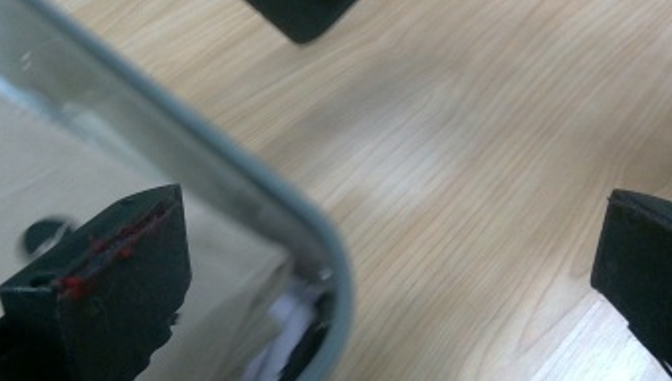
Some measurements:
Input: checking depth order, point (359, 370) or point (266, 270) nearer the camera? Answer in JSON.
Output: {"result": "point (266, 270)"}
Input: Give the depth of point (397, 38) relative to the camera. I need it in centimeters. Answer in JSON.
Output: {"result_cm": 30.9}
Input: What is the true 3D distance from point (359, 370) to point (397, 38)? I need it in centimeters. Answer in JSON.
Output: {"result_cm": 22.4}
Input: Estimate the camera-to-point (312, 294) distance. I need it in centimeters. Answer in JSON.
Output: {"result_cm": 14.3}
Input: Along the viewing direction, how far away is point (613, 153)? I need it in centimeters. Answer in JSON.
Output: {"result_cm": 25.0}
